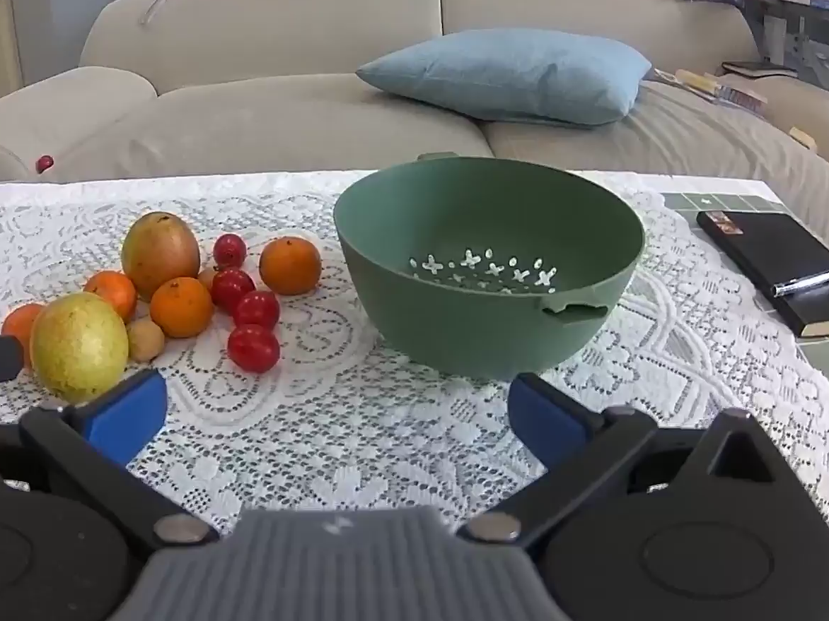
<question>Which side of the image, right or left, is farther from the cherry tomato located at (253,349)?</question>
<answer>Right.</answer>
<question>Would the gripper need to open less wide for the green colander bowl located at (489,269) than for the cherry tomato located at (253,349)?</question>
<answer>No.</answer>
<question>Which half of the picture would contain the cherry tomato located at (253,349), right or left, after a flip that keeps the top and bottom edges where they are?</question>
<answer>Right.</answer>
